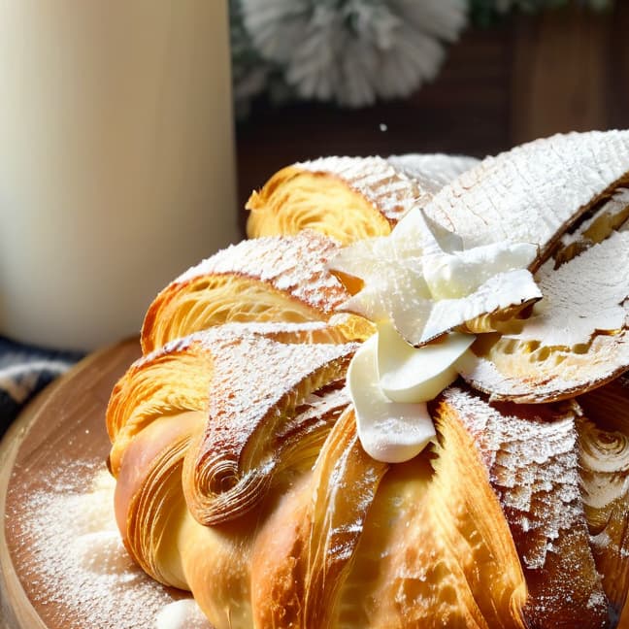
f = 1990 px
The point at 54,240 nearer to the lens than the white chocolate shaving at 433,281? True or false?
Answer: false
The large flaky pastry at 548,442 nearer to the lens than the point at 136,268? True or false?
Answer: true
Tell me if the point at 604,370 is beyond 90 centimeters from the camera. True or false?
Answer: false
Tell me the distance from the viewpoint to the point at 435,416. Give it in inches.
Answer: approx. 20.7 inches
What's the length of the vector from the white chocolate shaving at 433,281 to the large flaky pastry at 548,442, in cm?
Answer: approx. 5.6 centimeters
